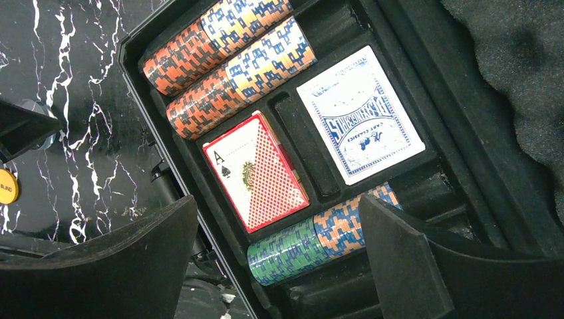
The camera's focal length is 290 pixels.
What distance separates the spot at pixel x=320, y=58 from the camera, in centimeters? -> The camera is 23.5 centimeters from the spot at pixel x=320, y=58.
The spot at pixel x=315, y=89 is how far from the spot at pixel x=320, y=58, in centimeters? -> Approximately 2.6 centimeters.
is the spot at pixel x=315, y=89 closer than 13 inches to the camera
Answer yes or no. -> yes
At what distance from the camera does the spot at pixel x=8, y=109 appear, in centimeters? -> Somewhere near 28.8 centimeters.
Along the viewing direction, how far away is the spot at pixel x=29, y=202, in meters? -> I'd say 0.380 meters.
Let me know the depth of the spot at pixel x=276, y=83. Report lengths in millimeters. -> That's 233 millimeters.
